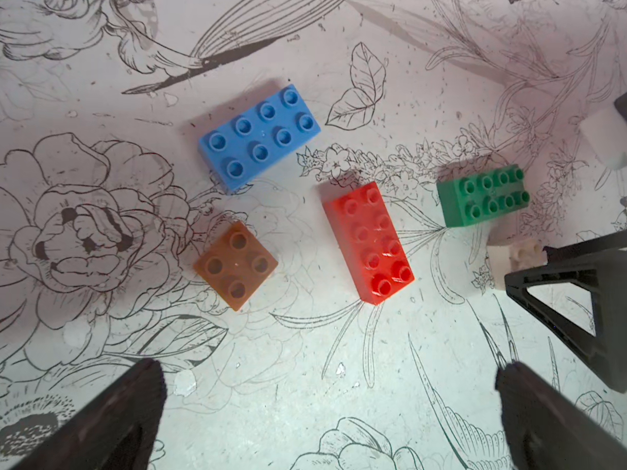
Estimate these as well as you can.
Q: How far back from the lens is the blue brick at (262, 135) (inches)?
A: The blue brick at (262, 135) sits 7.7 inches from the camera.
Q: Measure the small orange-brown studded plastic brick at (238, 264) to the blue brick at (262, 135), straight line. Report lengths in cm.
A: A straight line from the small orange-brown studded plastic brick at (238, 264) to the blue brick at (262, 135) would be 6.7 centimetres long.
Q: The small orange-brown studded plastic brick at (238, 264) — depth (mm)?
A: Looking through the camera, the small orange-brown studded plastic brick at (238, 264) is about 181 millimetres away.
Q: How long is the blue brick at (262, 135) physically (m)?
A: Measured along its longest side, the blue brick at (262, 135) is about 0.064 metres.
